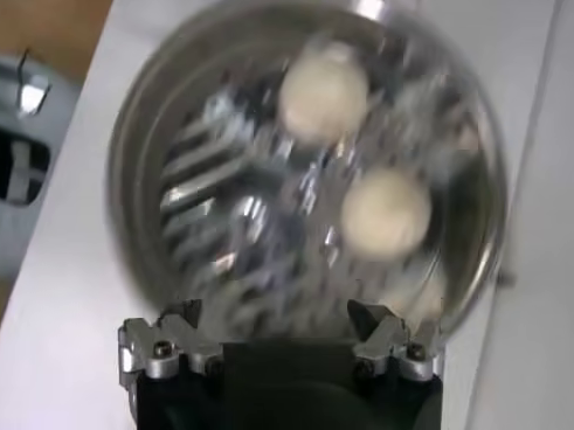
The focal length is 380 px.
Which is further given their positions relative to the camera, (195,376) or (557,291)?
(557,291)

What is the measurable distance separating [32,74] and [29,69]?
1.5 centimetres

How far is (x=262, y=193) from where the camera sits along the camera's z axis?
345mm

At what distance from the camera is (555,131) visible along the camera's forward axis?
56.7cm

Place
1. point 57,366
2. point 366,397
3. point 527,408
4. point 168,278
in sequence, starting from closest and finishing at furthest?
1. point 366,397
2. point 168,278
3. point 57,366
4. point 527,408

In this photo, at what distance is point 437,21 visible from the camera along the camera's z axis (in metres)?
0.562

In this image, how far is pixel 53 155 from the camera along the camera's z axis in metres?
0.910

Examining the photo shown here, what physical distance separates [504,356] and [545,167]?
26.6cm

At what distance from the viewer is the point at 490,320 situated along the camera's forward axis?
0.529m

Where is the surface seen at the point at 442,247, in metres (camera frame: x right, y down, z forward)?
(0.138, 0.029, 0.352)

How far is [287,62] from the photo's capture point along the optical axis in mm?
355

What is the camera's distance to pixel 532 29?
586 mm

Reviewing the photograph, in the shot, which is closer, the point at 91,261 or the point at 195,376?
the point at 195,376

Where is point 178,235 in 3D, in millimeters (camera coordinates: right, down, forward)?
(-96, 18, 329)

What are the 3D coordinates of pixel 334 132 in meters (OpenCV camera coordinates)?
(0.043, -0.075, 0.353)

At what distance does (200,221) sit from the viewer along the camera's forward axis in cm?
33.3

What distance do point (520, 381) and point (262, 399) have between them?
53.0 cm

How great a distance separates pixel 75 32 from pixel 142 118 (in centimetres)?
118.6

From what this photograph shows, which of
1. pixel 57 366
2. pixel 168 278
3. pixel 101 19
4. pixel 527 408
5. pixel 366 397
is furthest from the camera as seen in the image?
pixel 101 19

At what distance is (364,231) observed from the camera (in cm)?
33.8

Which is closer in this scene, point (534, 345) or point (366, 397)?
point (366, 397)

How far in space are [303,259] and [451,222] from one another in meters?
0.135

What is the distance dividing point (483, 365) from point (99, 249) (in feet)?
1.693
